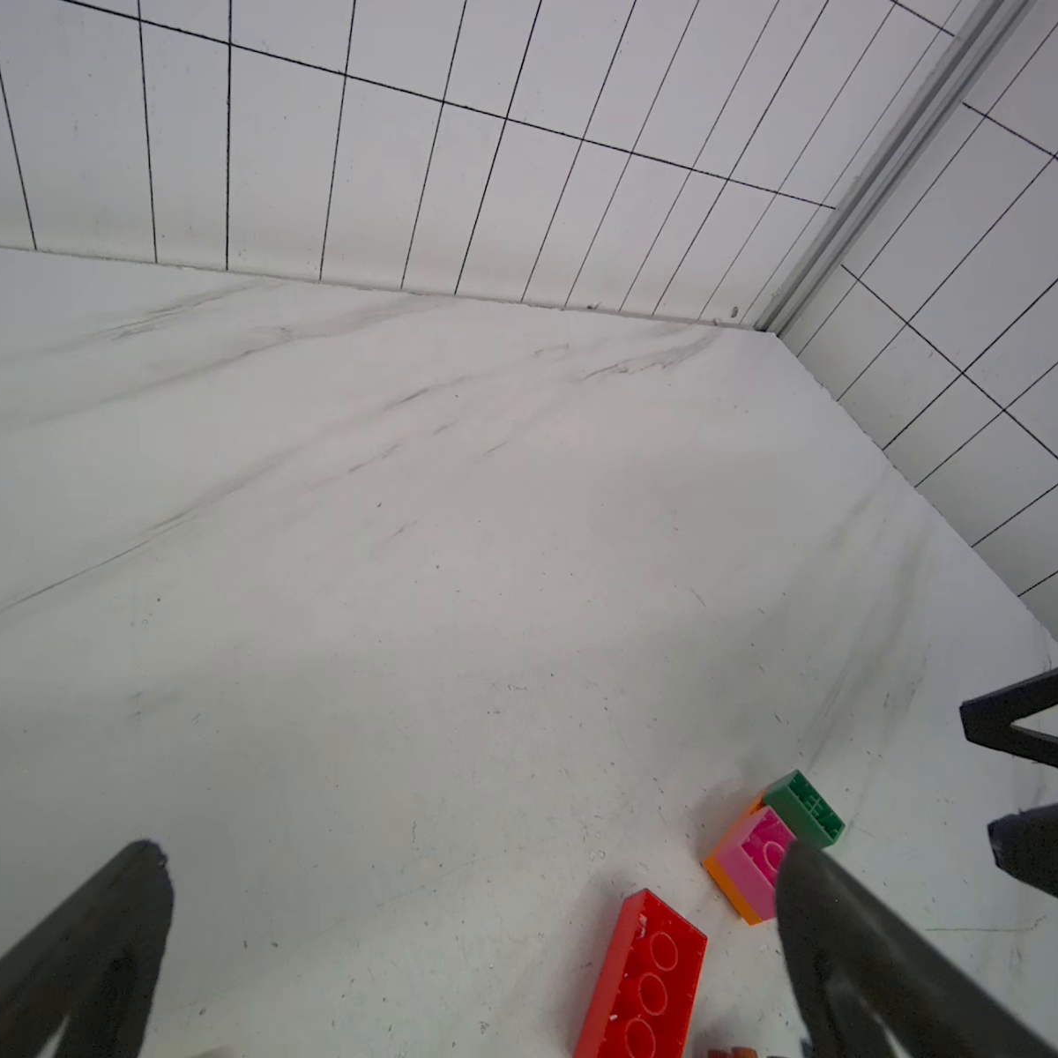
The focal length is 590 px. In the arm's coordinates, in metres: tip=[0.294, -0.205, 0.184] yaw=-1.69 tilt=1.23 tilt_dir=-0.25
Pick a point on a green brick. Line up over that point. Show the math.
Green brick: at (793, 799)
Going straight down, the gripper lands at: (309, 1004)
Gap right in the picture ≈ 0.217 m
Gap up in the picture ≈ 0.079 m
Picture right, in the arm's axes = (cos(yaw), sin(yaw)) = (cos(-1.69), sin(-1.69)) = (-0.119, -0.993)
Picture up, in the arm's axes = (-sin(yaw), cos(yaw)) = (0.993, -0.119)
Move = gap right × picture right + gap up × picture up = 0.217 × (-0.119, -0.993) + 0.079 × (0.993, -0.119) = (0.053, -0.225) m
Goal = tip + move = (0.294, -0.205) + (0.053, -0.225) = (0.347, -0.430) m
Length of the move = √(0.053² + (-0.225)²) = 0.231 m
Lined up before moving (within 0.02 m)? 0.231 ≥ 0.02, so no
